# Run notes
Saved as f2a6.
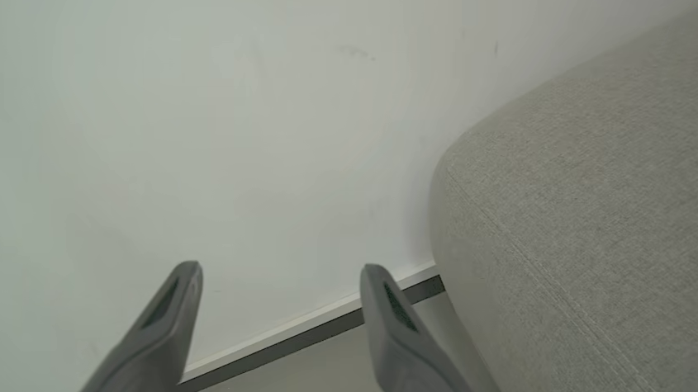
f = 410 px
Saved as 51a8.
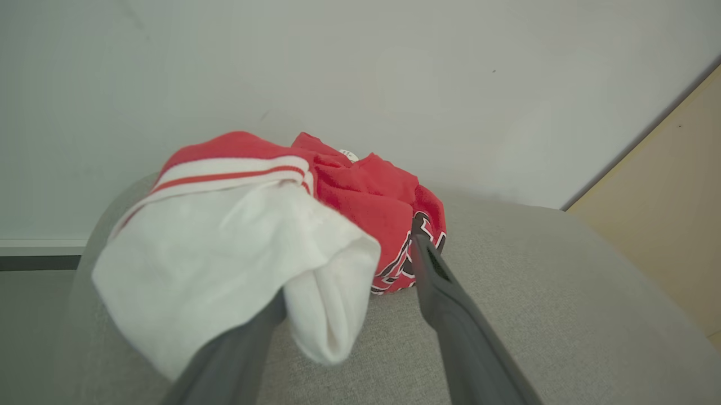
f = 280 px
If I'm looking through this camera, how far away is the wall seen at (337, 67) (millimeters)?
385
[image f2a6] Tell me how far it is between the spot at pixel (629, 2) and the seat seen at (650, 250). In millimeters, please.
459
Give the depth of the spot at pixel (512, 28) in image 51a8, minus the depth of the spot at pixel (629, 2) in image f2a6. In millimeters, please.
-139
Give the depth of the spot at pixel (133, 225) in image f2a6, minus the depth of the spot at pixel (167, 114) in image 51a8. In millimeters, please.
213
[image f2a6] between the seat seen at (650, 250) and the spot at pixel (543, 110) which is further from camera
spot at pixel (543, 110)
